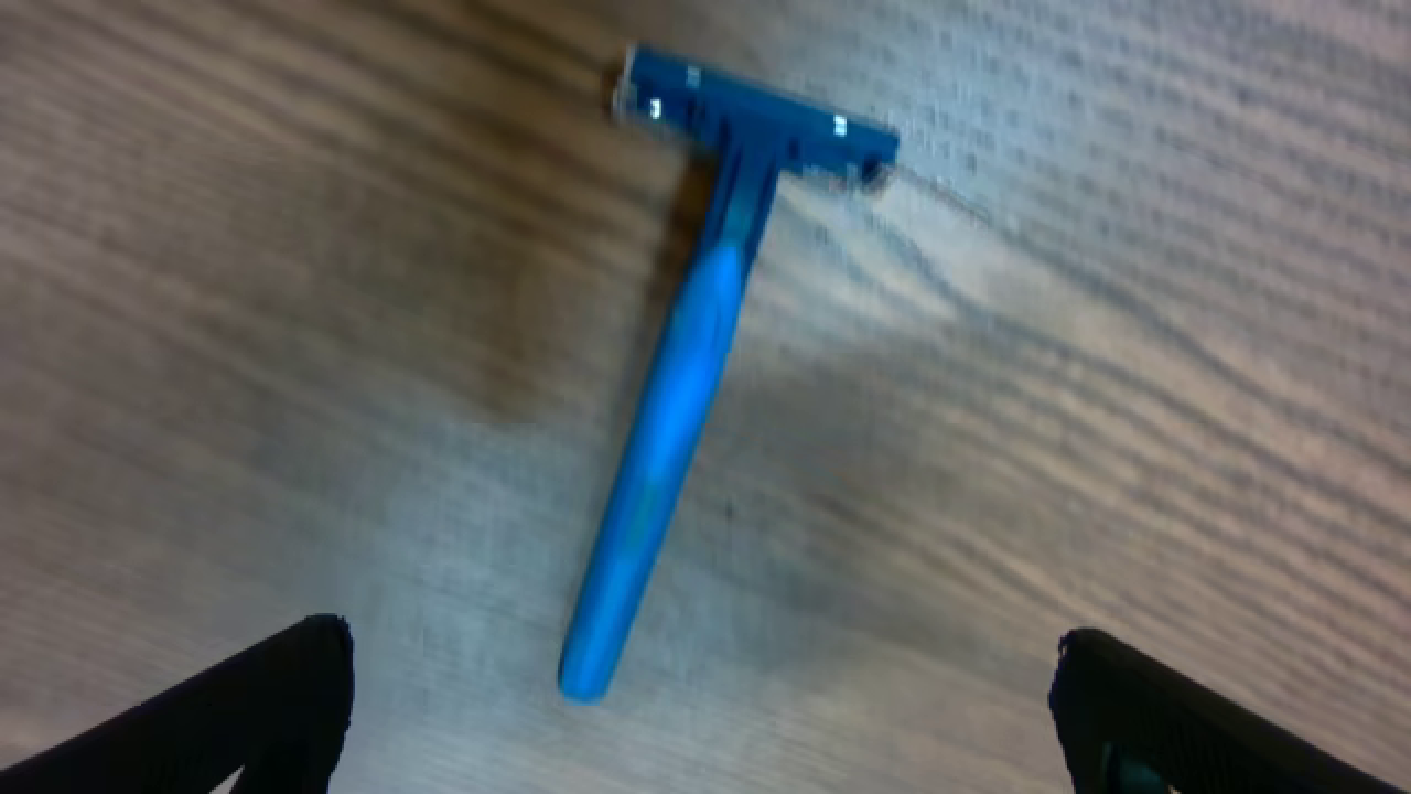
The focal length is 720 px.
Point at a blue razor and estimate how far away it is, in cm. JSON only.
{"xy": [766, 133], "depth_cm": 10.7}
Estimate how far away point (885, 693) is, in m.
0.152
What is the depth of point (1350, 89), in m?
0.117
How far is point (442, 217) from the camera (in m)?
0.118
